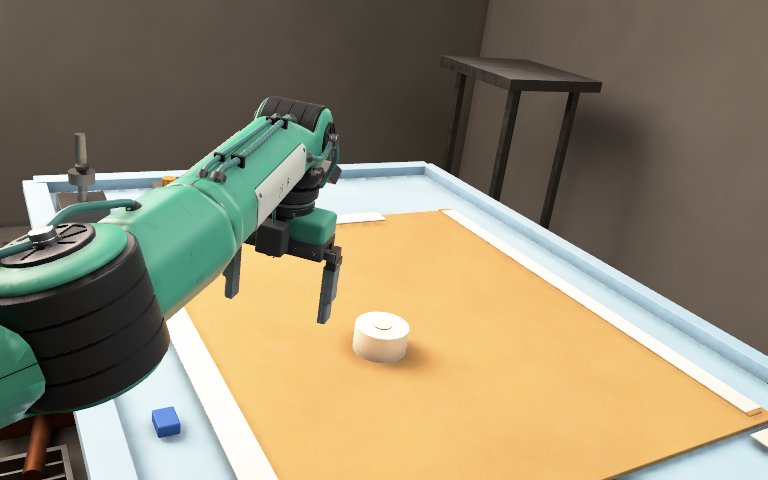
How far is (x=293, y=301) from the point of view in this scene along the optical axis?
1.570 meters

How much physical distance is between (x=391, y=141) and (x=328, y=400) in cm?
328.5

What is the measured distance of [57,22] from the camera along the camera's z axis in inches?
127.65

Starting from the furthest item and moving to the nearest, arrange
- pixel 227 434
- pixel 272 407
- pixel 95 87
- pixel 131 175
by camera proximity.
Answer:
pixel 95 87 > pixel 131 175 > pixel 272 407 > pixel 227 434

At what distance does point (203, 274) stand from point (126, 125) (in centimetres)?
335.5

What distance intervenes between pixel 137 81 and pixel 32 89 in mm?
481

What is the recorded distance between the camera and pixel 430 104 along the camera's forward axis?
4.434m

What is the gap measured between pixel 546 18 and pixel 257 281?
9.567ft

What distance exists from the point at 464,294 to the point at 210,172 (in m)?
1.215

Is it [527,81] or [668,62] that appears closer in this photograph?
[527,81]

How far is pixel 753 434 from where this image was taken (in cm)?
130.5

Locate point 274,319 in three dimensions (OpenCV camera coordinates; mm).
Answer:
(-233, 169, 1486)

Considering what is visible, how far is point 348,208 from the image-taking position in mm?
2199

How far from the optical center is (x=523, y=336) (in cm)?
155.4

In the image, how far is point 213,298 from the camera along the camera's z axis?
1.536 m

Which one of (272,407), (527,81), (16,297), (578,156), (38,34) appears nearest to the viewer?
(16,297)

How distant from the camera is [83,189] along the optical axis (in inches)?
72.45

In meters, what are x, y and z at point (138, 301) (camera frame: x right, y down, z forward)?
(-0.151, 0.038, 0.427)

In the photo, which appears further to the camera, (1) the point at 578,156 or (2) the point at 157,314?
(1) the point at 578,156

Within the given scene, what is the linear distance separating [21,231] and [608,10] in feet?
10.340

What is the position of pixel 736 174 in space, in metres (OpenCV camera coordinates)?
(1.524, -0.283, 3.014)

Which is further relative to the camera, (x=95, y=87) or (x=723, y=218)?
(x=95, y=87)

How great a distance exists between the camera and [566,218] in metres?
3.923
